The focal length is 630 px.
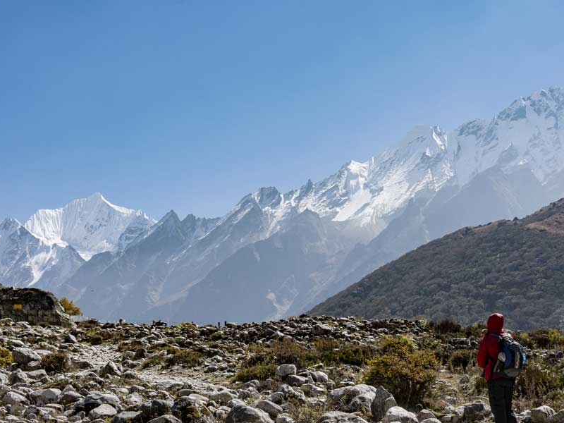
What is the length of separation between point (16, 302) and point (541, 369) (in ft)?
71.8

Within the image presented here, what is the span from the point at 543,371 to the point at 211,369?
8.38 meters

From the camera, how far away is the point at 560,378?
14485mm

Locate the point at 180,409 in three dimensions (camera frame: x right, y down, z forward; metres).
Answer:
(-1.70, 3.29, 10.53)

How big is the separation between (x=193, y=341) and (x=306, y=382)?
9420 millimetres

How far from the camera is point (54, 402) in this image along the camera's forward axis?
1199 cm

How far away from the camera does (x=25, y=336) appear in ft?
72.0

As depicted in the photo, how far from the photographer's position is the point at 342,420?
31.4 ft

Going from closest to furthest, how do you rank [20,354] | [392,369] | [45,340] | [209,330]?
1. [392,369]
2. [20,354]
3. [45,340]
4. [209,330]

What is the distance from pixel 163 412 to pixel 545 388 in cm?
809

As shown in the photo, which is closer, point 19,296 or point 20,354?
point 20,354

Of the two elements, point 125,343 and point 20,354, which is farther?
point 125,343

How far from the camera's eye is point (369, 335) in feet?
76.0

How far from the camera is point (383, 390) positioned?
11265 millimetres

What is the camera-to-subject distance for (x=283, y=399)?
11931mm

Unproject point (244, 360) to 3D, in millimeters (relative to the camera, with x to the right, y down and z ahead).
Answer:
(-1053, 4161, 17691)

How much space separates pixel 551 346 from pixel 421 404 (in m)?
11.3

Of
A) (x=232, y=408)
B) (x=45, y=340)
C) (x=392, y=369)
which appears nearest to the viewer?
(x=232, y=408)

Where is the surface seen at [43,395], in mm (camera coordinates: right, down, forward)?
(-4579, 3524, 12117)

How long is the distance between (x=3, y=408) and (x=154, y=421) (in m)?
3.21

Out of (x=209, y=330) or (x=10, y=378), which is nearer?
(x=10, y=378)

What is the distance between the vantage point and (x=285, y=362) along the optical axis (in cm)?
1630

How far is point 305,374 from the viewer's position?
46.9ft
